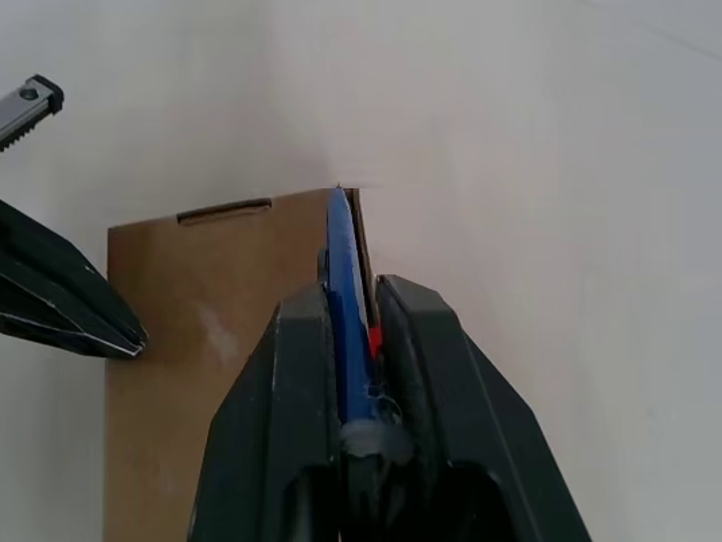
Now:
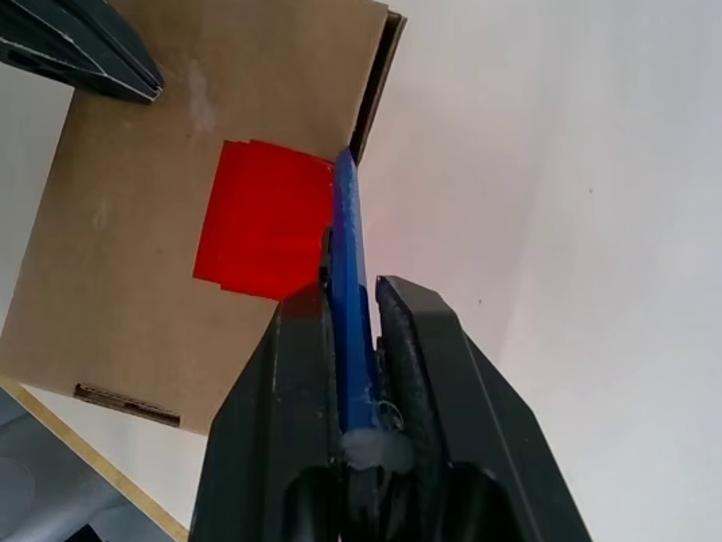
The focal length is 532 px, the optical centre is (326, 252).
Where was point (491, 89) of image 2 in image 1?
[519, 308]
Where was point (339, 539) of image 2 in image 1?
on the gripper
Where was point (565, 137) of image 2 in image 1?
[606, 350]
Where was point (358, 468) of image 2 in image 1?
on the gripper
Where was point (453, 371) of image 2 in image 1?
on the gripper
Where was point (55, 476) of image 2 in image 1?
out of view
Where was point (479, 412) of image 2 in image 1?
on the gripper
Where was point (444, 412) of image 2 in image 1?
on the gripper
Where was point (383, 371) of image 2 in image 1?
on the gripper
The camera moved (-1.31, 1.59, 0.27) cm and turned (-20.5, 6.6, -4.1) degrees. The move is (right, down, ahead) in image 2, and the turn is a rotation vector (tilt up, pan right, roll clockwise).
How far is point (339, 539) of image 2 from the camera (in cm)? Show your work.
Same point in image 1: it moves with the camera, so can't triangulate
Estimated depth ≈ 6.3 cm
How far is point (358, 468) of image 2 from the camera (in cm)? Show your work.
Same point in image 1: it moves with the camera, so can't triangulate
Estimated depth ≈ 6.1 cm
